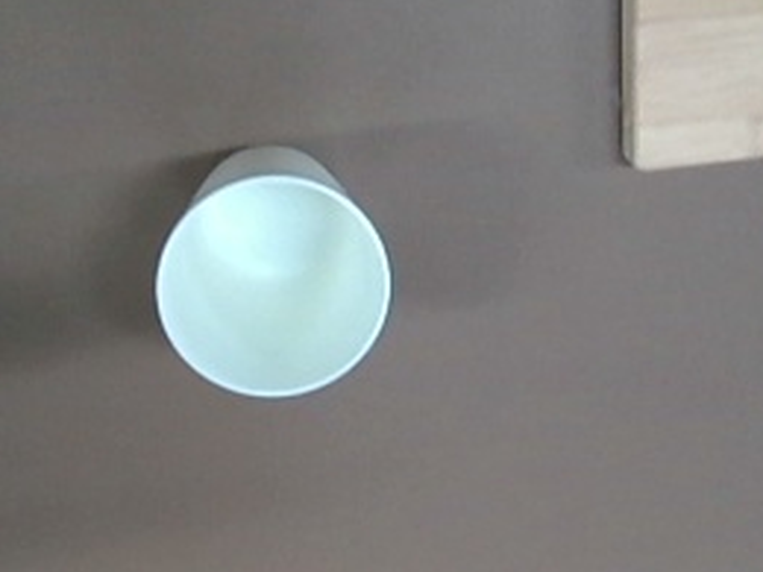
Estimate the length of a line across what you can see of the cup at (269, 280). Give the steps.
Real size: about 8.3 cm
Opposite edges: (187, 363), (351, 199)
Size in the image = sqrt((351 - 187)^2 + (363 - 199)^2) = 232 px
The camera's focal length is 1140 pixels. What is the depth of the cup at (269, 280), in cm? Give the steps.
Distance from the camera = focal length * real size / size in the image = 1140 * 8.3 / 232 = 40.8 cm
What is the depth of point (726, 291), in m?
0.47
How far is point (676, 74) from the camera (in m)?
0.41
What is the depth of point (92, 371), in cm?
46.8
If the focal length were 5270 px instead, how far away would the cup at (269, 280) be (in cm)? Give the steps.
Distance from the camera = focal length * real size / size in the image = 5270 * 8.3 / 232 = 188.5 cm
